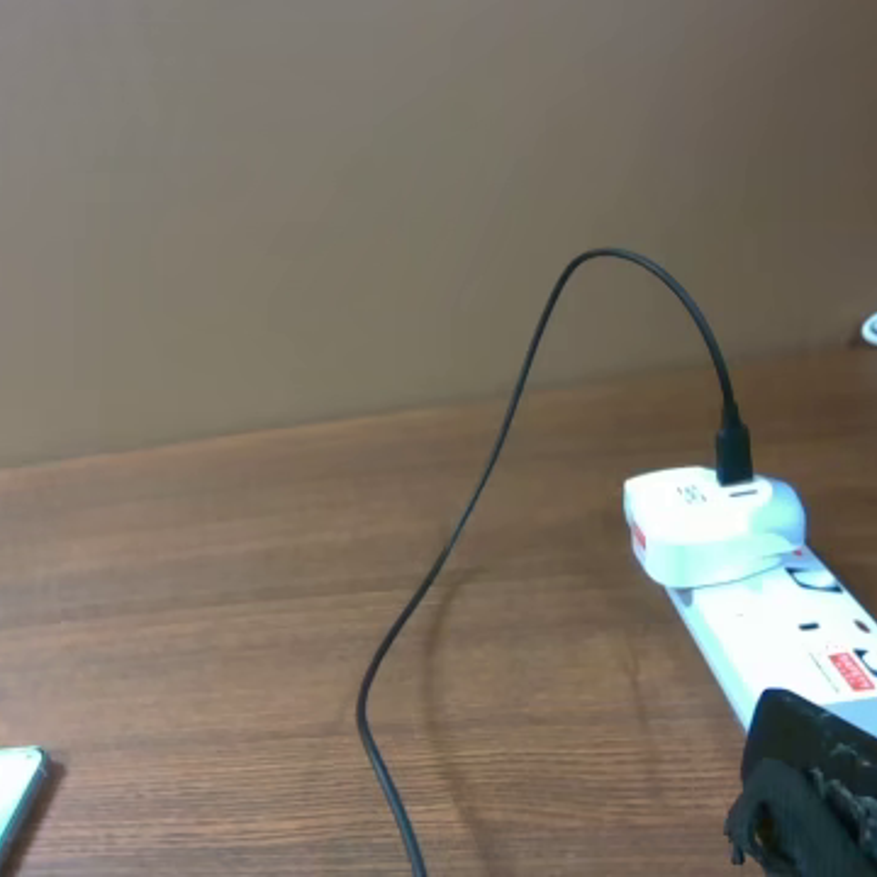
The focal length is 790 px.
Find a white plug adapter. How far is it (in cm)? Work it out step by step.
Pixel: (717, 532)
Opposite edges: (634, 536), (802, 508)
Size in pixels = sqrt((802 - 634)**2 + (536 - 508)**2) = 170 px
Physical size ~ 6.9 cm
Depth = focal length * physical size / size in pixels = 790 * 6.9 / 170 = 32.1 cm
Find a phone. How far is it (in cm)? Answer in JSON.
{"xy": [13, 766], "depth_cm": 34.7}
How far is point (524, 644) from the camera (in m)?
0.367
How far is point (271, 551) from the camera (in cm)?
48.1
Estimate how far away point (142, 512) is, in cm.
56.0
